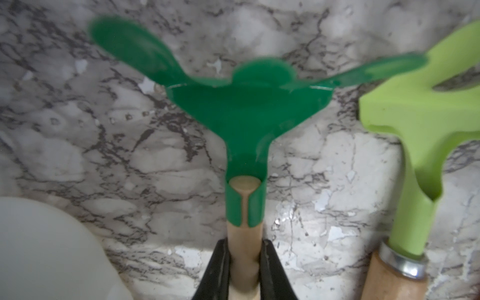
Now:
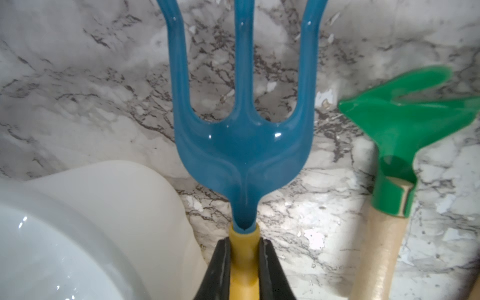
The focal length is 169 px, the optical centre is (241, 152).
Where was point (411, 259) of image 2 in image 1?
[300, 265]
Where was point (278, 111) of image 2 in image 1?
[101, 100]
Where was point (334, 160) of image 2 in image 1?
[188, 159]
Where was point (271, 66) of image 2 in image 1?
[73, 38]
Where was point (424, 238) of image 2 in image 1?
[308, 240]
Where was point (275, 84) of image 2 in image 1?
[86, 62]
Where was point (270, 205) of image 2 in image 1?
[124, 220]
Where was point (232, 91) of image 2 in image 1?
[28, 72]
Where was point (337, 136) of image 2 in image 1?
[184, 129]
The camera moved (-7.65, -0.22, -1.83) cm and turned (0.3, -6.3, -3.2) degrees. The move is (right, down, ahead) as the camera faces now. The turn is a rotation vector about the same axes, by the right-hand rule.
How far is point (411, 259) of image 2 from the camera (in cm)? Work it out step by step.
Same point in image 1: (300, 265)
Lens distortion: small, but non-square pixels can throw off triangulation
Depth by eye: about 11.9 cm
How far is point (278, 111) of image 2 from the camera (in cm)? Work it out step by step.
Same point in image 1: (101, 100)
Lens distortion: small
Corrected for the turn = (101, 100) rotated by (-0.3, 6.3, 3.2) degrees = (133, 98)
Disparity in x = 133 - 278 = -145 px
Pixels from centre = 133 - 241 = -108 px
Depth = (focal length * move right - pixels from centre * move ahead) / disparity = (169 * (-7.65) - (-108) * (-1.83)) / (-145) = (-1292.85 - 197.64) / (-145) = -1490.49 / (-145) = 10.3 cm
